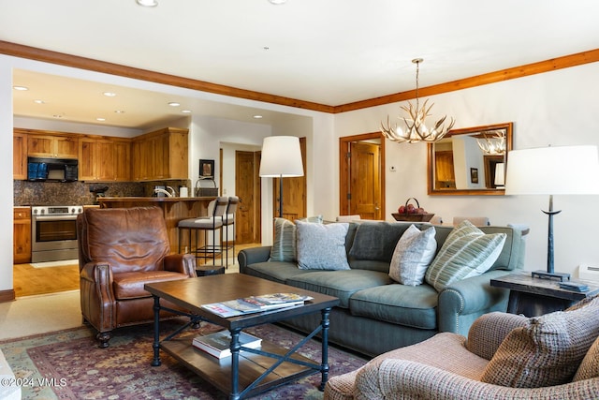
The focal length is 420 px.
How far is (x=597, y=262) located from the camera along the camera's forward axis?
14.2 feet

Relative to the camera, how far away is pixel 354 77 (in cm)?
539

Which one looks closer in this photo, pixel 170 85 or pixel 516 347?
pixel 516 347

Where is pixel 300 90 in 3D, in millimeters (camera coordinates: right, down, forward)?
(20, -1562, 6047)

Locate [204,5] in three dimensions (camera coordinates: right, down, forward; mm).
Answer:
(-754, -1546, 3365)

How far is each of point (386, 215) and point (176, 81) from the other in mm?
3554

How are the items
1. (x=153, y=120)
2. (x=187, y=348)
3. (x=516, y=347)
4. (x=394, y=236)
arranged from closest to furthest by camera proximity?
1. (x=516, y=347)
2. (x=187, y=348)
3. (x=394, y=236)
4. (x=153, y=120)

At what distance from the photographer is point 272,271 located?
3.59 meters

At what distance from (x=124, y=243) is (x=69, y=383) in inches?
54.4

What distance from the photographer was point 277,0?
327 cm

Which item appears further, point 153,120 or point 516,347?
point 153,120

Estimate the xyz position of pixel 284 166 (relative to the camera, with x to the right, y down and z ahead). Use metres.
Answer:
(-0.15, -0.34, 4.22)

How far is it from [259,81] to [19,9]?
278cm

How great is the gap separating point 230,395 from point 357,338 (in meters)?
1.09

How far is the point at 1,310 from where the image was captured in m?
3.93

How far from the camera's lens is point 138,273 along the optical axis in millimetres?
3434

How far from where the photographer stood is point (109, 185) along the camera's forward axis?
27.9ft

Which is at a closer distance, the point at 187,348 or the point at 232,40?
the point at 187,348

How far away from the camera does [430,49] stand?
14.4 feet

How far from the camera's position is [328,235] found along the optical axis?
3674 mm

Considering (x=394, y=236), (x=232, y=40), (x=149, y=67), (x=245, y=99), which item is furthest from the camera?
(x=245, y=99)

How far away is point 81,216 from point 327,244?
6.78 ft

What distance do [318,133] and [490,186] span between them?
291cm
